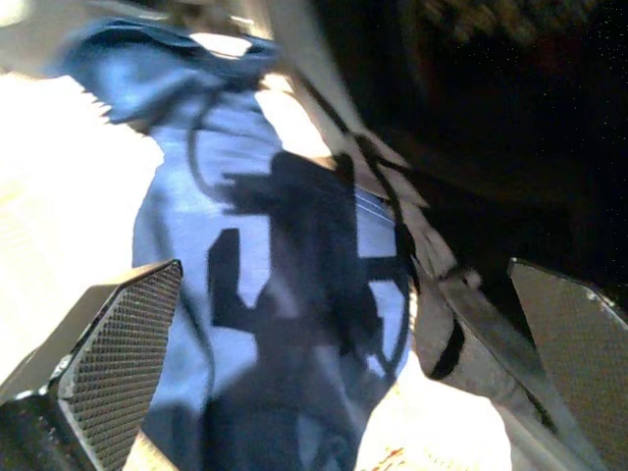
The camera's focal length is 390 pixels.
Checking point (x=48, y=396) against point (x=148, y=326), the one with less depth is point (x=48, y=396).
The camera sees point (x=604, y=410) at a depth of 7.6 centimeters.
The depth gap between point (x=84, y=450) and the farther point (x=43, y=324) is 13.4 centimeters.
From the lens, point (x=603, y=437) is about 7.6 centimeters away.
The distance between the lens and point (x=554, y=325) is 8.6 centimeters.
